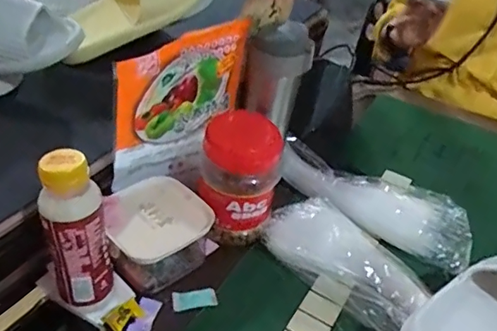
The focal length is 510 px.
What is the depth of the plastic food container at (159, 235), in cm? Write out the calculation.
Edges: (157, 175), (157, 292)
True size ≈ 13.2 cm
Size in the image = 292 - 175 = 117 px
Depth = focal length × true size / size in the image = 510 × 13.2 / 117 = 57.5 cm
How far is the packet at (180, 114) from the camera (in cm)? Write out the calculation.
Edges: (190, 31), (190, 188)
True size ≈ 17.9 cm
Size in the image = 188 - 31 = 157 px
Depth = focal length × true size / size in the image = 510 × 17.9 / 157 = 58.1 cm
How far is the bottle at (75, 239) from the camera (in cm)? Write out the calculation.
Edges: (64, 147), (88, 310)
True size ≈ 15.6 cm
Size in the image = √((88 - 64)² + (310 - 147)²) = 165 px
Depth = focal length × true size / size in the image = 510 × 15.6 / 165 = 48.2 cm
